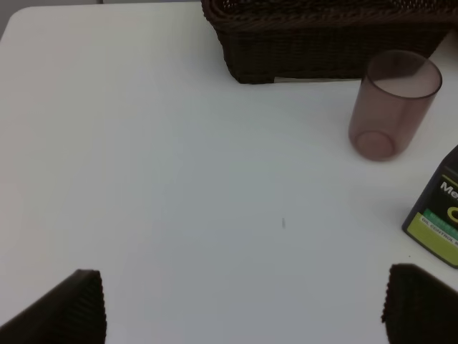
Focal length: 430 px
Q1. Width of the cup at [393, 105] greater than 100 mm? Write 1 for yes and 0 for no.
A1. 0

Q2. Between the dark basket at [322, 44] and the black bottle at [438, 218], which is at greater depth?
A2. The dark basket

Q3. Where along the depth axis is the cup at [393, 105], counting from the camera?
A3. 411 mm

